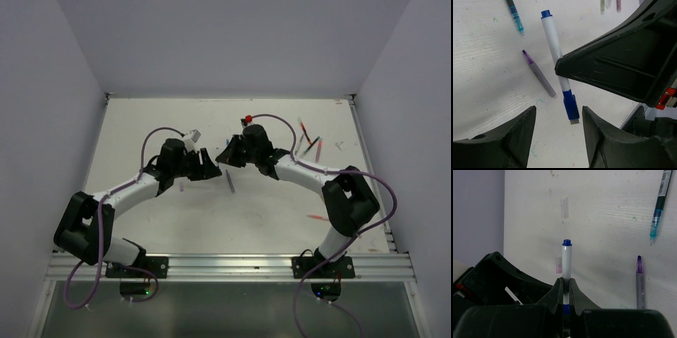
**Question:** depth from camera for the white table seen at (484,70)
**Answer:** 0.191 metres

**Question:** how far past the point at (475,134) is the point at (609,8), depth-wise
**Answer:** 0.212 metres

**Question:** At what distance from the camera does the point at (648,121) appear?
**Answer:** 0.467 metres

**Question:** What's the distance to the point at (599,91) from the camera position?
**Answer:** 0.375 metres

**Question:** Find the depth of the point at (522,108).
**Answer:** 0.230 metres

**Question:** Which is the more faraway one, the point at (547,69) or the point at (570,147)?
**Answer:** the point at (570,147)

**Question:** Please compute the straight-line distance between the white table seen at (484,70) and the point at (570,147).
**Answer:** 0.233 metres

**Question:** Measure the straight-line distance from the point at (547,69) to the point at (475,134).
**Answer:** 0.151 metres

